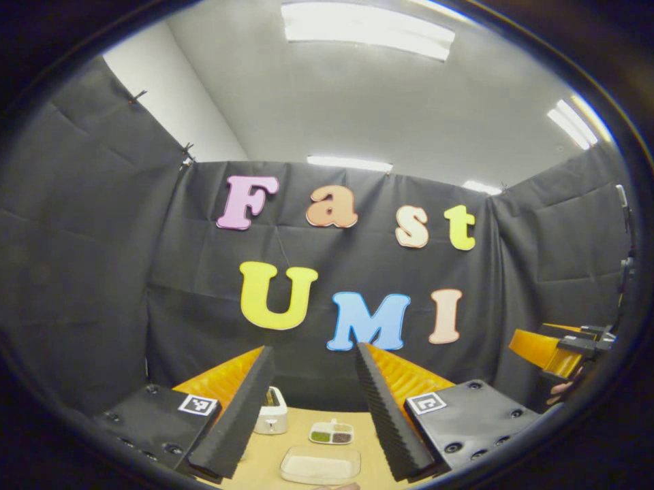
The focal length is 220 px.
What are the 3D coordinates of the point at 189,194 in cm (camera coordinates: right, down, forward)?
(-83.2, -35.5, 110.5)

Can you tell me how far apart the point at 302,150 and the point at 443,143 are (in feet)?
6.53

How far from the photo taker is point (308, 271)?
0.95 meters

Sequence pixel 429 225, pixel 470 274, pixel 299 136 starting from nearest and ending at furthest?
pixel 470 274 < pixel 429 225 < pixel 299 136

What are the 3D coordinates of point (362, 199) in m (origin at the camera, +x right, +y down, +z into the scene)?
(0.177, -0.257, 1.058)

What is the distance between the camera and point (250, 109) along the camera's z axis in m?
2.11

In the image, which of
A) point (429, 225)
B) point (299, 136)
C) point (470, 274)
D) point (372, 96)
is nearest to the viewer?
point (470, 274)

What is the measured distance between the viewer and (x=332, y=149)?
2.80m

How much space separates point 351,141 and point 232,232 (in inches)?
91.48

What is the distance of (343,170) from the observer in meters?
1.13

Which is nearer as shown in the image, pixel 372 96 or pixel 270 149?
pixel 372 96

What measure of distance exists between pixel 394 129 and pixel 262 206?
2.19m

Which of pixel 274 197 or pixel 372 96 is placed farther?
pixel 372 96

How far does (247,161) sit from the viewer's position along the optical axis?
3.949 feet

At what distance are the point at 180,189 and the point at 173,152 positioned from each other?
0.992ft

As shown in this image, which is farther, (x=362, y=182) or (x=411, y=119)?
(x=411, y=119)

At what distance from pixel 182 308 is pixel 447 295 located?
49.55 inches

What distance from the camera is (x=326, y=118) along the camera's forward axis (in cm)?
224.8

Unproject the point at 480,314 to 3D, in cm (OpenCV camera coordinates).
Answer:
(69.0, 34.0, 74.1)

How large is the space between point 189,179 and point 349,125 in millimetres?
2063

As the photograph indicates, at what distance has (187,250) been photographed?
974 mm

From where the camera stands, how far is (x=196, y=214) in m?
1.06

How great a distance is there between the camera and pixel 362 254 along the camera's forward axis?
0.97m
